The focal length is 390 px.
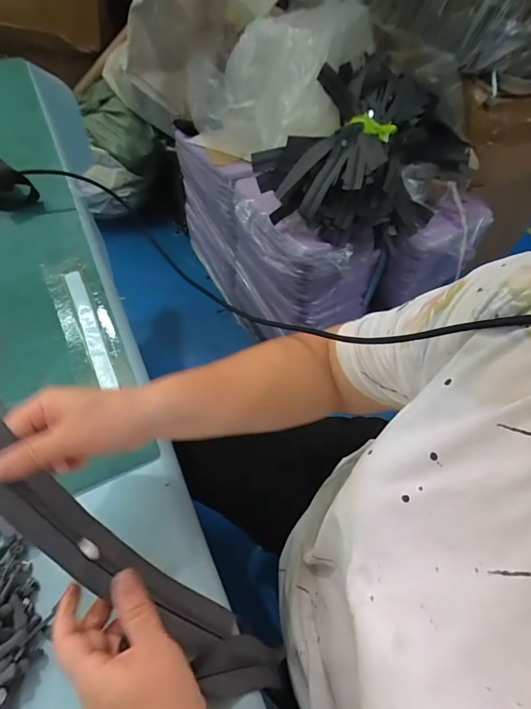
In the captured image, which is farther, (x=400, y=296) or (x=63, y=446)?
(x=400, y=296)

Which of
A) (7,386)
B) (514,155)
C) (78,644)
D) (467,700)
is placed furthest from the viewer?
(514,155)

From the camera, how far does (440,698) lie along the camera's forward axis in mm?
206

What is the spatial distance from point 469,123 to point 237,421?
106.8 cm

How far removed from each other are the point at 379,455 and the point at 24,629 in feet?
1.05

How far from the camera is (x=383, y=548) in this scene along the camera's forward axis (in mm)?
263

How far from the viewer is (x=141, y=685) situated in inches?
10.20

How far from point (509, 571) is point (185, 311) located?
1285mm

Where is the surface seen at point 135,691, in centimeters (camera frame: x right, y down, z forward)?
(-8.5, 22.1, 25.8)

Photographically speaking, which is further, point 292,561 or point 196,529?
point 292,561

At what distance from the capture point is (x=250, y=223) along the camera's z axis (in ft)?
3.38

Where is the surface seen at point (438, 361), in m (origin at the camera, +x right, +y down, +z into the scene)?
(0.127, 0.005, 0.289)

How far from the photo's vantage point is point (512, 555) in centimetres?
20.8

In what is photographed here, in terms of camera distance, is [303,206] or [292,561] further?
[303,206]

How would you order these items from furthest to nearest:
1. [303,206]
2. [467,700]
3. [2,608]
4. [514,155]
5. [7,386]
[514,155], [303,206], [7,386], [2,608], [467,700]

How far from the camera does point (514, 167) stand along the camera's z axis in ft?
3.53

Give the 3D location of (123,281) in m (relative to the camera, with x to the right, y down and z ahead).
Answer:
(-0.482, -0.248, 1.333)

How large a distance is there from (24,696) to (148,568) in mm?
129

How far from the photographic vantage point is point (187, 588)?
13.62 inches

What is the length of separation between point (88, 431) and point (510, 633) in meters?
0.30

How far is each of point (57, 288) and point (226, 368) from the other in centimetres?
28.8

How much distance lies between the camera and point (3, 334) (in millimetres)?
475

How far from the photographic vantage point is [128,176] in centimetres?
139.8
